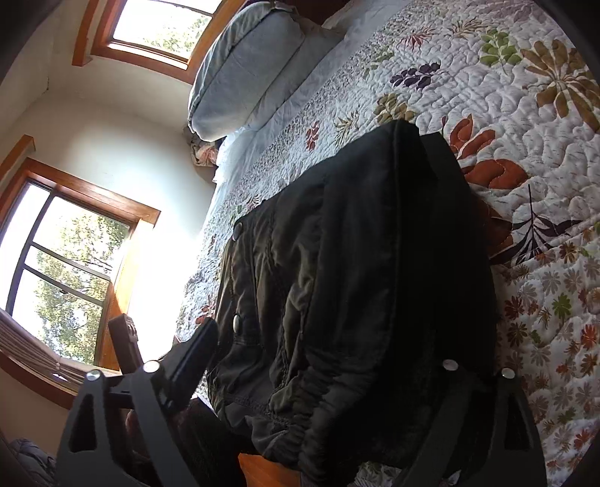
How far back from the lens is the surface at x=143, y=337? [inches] 49.5 in
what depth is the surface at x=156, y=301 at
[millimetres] 1401 mm
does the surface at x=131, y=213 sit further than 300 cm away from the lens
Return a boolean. false
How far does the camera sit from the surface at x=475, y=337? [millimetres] 76 mm
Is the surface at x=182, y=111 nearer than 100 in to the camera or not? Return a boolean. true
